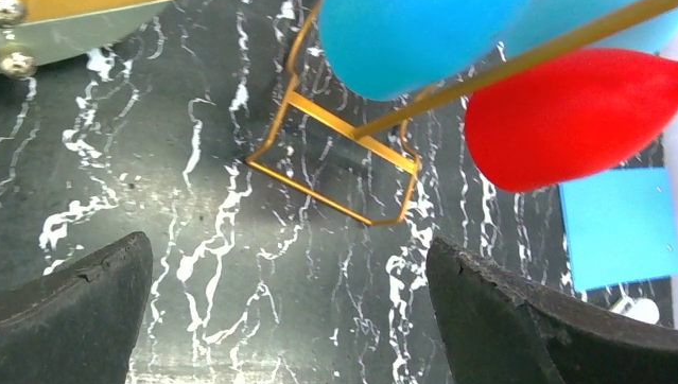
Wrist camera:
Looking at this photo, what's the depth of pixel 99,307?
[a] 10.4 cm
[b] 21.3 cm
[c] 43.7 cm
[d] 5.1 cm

a

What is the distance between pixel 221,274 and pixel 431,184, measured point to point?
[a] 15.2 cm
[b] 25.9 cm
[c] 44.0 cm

b

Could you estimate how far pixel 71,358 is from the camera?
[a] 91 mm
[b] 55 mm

a

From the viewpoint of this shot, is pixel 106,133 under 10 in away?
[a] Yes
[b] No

b

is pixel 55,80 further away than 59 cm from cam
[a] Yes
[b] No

b

